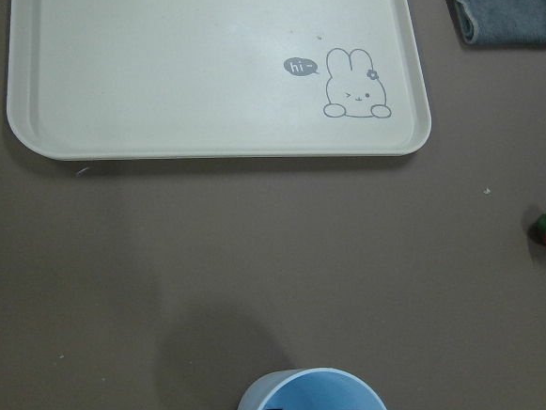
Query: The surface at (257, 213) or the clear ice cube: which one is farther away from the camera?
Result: No clear ice cube in view, so I can't say.
Query: Which one is farther, camera-wise: the cup or the surface at (189, 202)?
Result: Between the cup and the surface at (189, 202), the one lying at greater depth is the surface at (189, 202).
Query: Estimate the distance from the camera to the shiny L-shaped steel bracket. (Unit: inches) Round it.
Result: No shiny L-shaped steel bracket in view, so I can't say.
